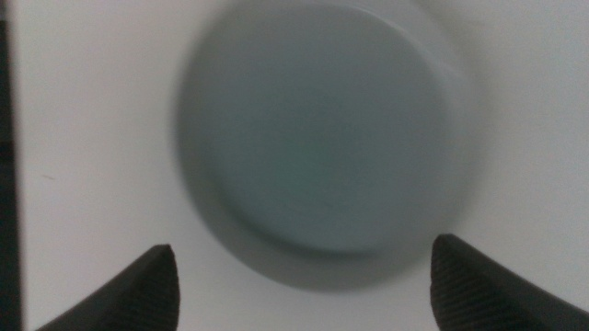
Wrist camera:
- whats the distance gripper tips -> the grey bowl located at [321, 138]
(A) 151 millimeters
(B) 20 millimeters
(C) 40 millimeters
(D) 77 millimeters
- A
